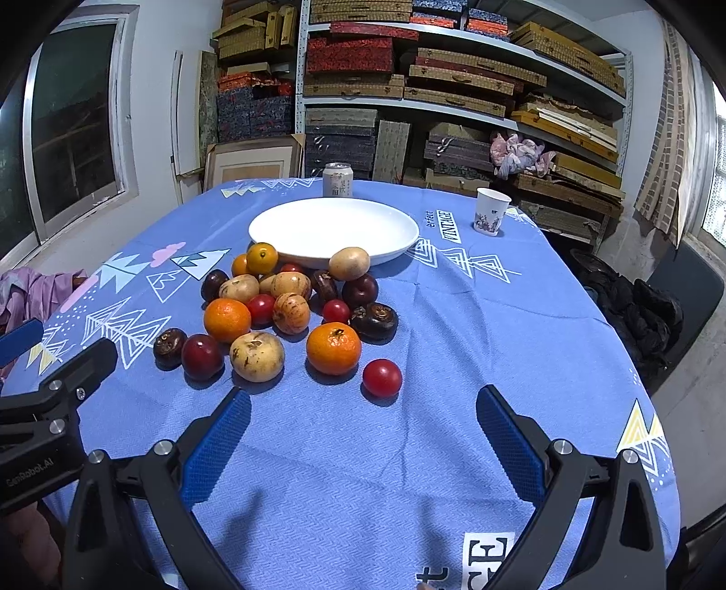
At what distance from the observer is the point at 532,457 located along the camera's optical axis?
6.1cm

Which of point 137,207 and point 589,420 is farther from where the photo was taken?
point 137,207

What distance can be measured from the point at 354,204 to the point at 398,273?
0.711ft

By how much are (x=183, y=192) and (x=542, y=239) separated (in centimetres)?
180.7

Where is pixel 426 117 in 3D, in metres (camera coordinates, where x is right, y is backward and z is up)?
(0.338, -1.239, 1.052)

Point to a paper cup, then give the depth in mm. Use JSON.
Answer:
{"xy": [491, 211], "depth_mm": 482}

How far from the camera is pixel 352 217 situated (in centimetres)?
49.7

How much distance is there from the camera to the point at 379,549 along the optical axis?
12.4 centimetres

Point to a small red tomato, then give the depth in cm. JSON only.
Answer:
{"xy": [382, 378], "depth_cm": 21.0}

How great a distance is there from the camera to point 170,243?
42.3 cm

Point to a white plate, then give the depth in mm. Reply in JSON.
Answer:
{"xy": [318, 227], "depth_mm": 461}

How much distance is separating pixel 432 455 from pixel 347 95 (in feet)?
5.176

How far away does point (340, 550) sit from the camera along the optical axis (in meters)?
0.123

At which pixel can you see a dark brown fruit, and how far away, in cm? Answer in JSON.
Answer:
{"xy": [169, 347], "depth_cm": 21.4}

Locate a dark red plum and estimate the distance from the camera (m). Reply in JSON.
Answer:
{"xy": [202, 356], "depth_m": 0.202}

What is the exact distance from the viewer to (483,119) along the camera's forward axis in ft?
3.624

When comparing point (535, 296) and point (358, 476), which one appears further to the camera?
point (535, 296)

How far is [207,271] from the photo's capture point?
0.356 m

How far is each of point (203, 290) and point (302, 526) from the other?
0.258 m

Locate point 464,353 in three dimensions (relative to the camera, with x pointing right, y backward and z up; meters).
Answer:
(0.098, -0.260, -0.042)

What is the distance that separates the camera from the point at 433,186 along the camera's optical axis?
4.540ft

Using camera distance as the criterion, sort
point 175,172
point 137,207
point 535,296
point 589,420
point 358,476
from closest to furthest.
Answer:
point 358,476, point 589,420, point 535,296, point 137,207, point 175,172
